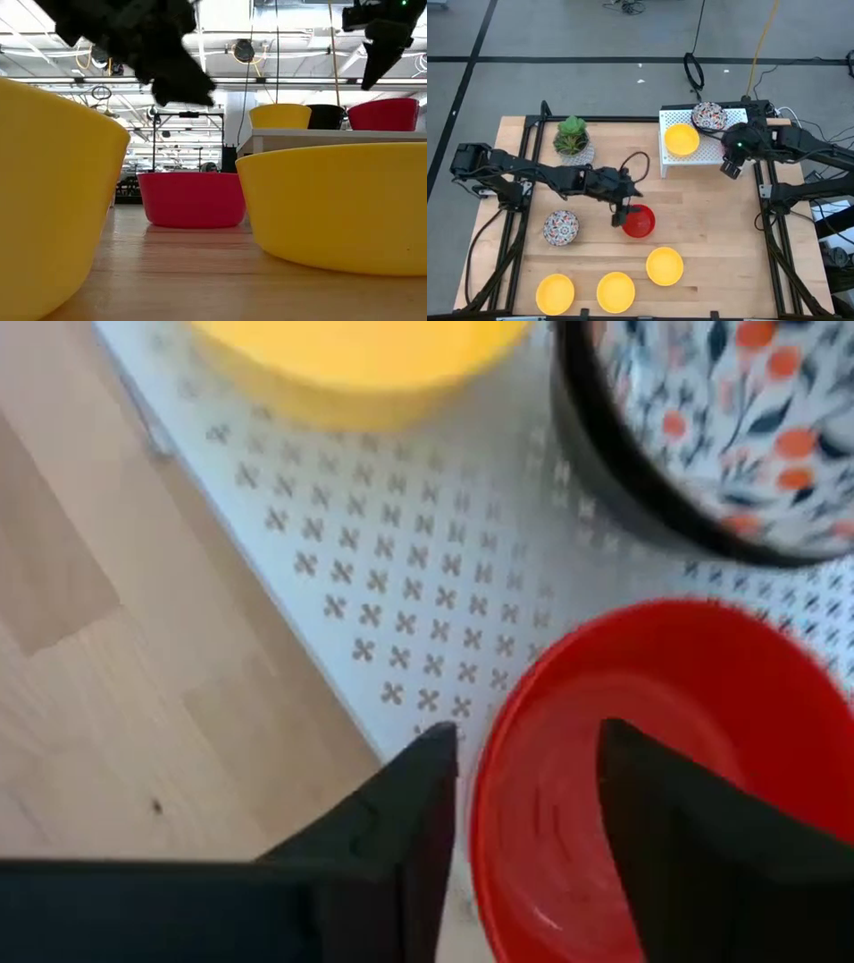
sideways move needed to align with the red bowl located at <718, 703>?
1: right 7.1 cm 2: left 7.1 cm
1
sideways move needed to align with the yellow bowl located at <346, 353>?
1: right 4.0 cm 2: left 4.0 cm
2
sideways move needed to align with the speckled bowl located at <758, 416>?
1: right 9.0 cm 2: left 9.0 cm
1
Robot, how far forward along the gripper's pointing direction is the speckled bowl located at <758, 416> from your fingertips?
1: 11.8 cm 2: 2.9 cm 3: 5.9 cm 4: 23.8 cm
1
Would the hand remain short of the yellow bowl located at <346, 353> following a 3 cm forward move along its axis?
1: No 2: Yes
2
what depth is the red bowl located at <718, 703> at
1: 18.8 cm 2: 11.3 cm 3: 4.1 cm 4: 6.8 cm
1
